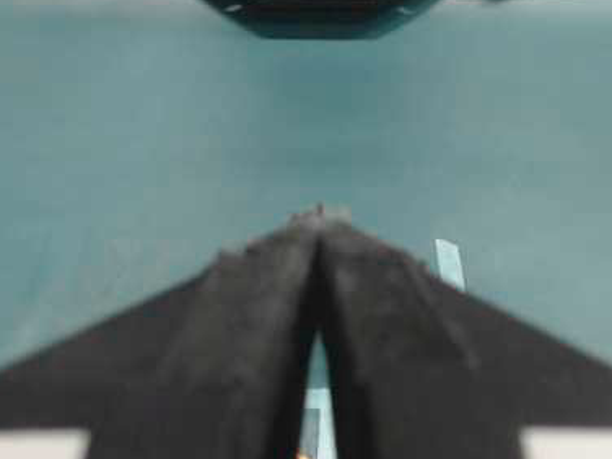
Prompt: Can you tell me whether the point at x=31, y=336 or the point at x=310, y=90 is closer to the camera? Format: JSON
Response: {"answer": "point at x=31, y=336"}

Prompt: Please report the distance between the lens and the point at x=135, y=13. [centimetres] Format: JSON
Response: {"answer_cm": 80.6}

Prompt: Is the point at x=611, y=210 nearer than 100cm to the camera or not? Format: JSON
Response: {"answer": true}

Prompt: If I'm looking through this camera, how far away is the point at x=56, y=127? [centimetres] Format: JSON
Response: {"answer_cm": 66.2}

Prompt: Any idea how far the point at x=135, y=13 is from the point at x=310, y=90? [centimetres] Format: JSON
Response: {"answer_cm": 18.4}

Prompt: the camera and the point at x=137, y=145 less than 30cm apart? Format: JSON
Response: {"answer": false}

Prompt: What depth does the camera see the point at x=554, y=207 at? [centimetres] Format: JSON
Response: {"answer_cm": 59.5}

Prompt: I need the actual distance from the point at x=611, y=210 to the point at x=56, y=127, not the on-screen one. [centimetres] Format: JSON
Response: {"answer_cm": 34.6}

